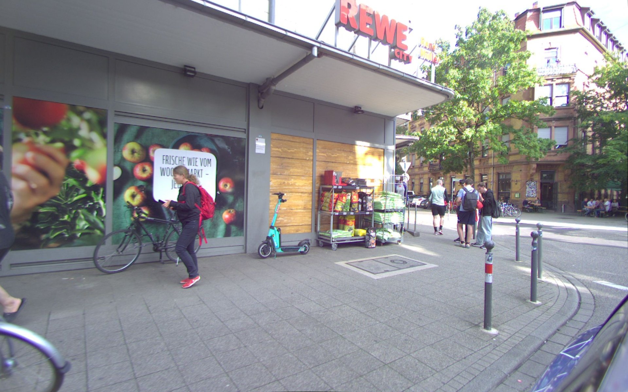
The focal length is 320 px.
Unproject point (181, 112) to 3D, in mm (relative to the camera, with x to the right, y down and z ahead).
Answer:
(-2335, -1398, 5910)

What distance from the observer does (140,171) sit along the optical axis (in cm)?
557

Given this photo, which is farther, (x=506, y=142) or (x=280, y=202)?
(x=506, y=142)

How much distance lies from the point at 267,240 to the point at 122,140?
2954 millimetres

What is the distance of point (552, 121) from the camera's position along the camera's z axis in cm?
2825

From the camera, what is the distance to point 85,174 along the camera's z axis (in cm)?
508

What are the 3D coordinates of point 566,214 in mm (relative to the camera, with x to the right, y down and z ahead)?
(19334, 1640, 24449)

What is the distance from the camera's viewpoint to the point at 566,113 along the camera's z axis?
27.8 metres

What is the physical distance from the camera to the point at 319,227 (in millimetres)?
7646

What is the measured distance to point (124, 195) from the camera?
5.44 metres

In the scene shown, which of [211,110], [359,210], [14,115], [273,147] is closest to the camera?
[14,115]

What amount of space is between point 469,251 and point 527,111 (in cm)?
2444

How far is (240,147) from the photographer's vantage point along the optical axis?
6.55 m

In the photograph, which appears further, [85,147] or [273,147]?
[273,147]

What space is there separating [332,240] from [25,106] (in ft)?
18.8

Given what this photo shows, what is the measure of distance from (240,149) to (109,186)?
2.37 metres

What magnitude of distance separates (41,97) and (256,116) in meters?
3.44

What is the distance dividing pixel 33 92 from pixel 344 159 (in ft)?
19.8

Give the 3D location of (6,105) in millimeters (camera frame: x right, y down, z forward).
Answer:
(-4257, -1168, 4555)

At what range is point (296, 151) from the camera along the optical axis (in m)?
7.37

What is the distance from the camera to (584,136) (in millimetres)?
26897

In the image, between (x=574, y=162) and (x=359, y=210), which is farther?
(x=574, y=162)

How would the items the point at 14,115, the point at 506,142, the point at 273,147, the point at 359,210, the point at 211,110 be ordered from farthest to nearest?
the point at 506,142 > the point at 359,210 > the point at 273,147 > the point at 211,110 > the point at 14,115
